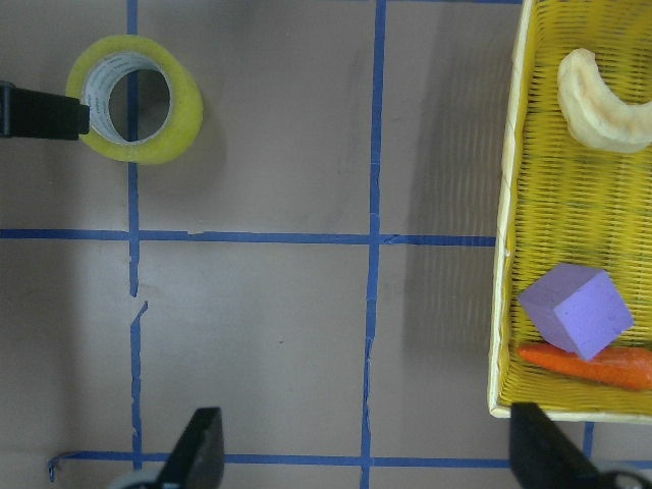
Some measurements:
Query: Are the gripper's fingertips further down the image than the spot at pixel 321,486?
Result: No
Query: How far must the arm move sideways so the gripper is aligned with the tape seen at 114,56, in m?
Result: Left 0.20 metres
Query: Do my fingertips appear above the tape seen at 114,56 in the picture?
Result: No
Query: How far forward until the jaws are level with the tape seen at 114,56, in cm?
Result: 28 centimetres
